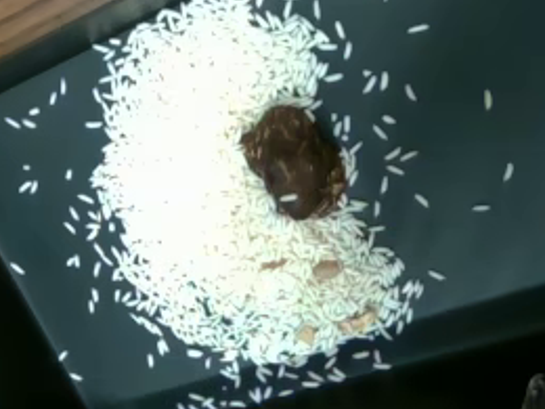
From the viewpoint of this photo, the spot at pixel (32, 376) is 12 in away.
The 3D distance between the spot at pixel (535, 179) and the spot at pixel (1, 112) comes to 8 in.
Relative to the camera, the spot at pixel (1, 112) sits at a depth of 10 in.
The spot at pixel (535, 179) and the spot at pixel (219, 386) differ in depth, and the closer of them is the spot at pixel (535, 179).
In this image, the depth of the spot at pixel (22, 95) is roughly 10 in.
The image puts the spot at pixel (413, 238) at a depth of 10 in.
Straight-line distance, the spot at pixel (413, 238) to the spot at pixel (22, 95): 6 in.
